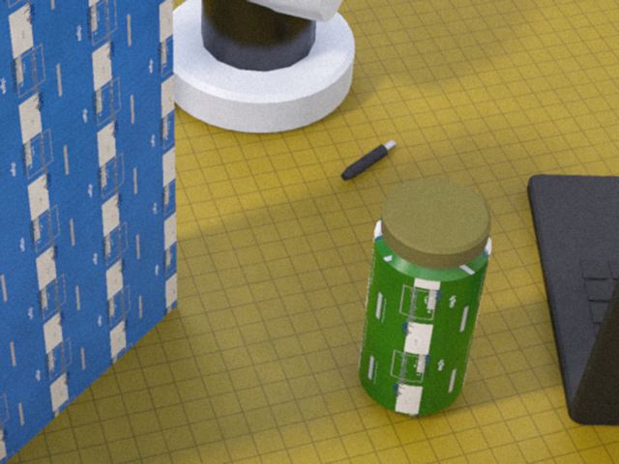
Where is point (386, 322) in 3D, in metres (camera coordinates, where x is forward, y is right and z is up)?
(0.804, 0.043, -0.050)

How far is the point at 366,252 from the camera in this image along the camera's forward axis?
949 mm

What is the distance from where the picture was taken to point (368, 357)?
838 mm

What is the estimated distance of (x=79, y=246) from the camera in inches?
30.56

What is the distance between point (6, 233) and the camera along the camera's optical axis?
71.3 centimetres

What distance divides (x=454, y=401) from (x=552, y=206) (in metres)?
0.183

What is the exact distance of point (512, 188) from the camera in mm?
1001

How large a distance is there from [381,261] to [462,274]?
4.4cm

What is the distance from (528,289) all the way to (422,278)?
185 millimetres

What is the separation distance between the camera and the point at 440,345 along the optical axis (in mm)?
806

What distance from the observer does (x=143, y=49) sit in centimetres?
74.2

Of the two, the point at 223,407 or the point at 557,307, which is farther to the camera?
the point at 557,307

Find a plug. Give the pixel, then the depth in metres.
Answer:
(368, 160), 1.002 metres

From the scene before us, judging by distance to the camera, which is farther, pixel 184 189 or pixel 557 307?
pixel 184 189

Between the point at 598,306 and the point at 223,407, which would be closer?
the point at 223,407

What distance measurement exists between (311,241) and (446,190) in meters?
0.183

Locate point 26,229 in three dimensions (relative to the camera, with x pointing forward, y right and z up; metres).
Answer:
(0.726, -0.141, 0.001)

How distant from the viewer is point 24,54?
660mm
